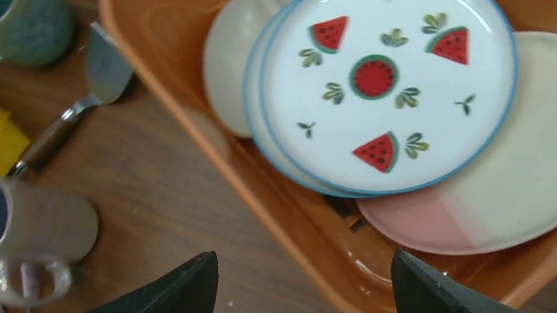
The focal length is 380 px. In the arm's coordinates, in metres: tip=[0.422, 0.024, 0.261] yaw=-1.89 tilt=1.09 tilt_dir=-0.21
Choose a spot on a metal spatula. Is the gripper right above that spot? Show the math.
Metal spatula: at (109, 71)
Spot straight below the gripper: (340, 273)
Error right in the picture ≈ -0.287 m
Error up in the picture ≈ 0.247 m
Picture right, in the arm's axes = (cos(yaw), sin(yaw)) = (cos(-1.89), sin(-1.89)) = (-0.314, -0.949)
Picture up, in the arm's axes = (-sin(yaw), cos(yaw)) = (0.949, -0.314)
Move = error right · picture right + error up · picture up = -0.287 · (-0.314, -0.949) + 0.247 · (0.949, -0.314) = (0.325, 0.195) m
Target = tip + move = (0.422, 0.024) + (0.325, 0.195) = (0.747, 0.219) m
Distance to move = √(0.325² + 0.195²) = 0.379 m
Lined up (within 0.02 m)? 0.379 ≥ 0.02, so no
